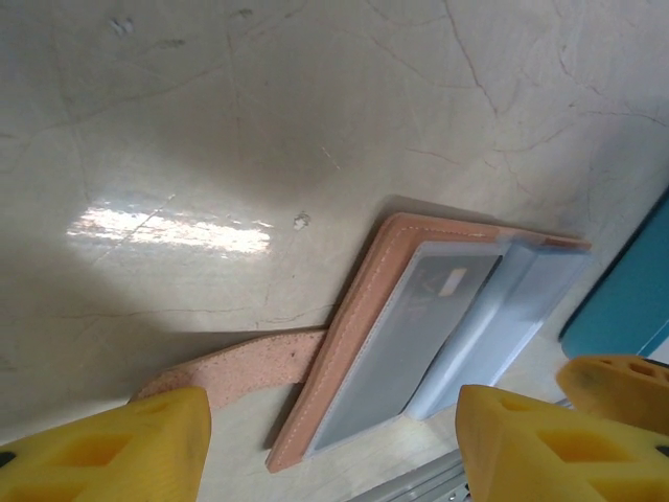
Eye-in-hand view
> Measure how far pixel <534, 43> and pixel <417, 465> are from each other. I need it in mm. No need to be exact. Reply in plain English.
Looks like 285 mm.
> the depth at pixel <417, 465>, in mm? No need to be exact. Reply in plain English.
It's about 297 mm away.
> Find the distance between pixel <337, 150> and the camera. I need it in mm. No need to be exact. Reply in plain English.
It's roughly 88 mm from the lens.
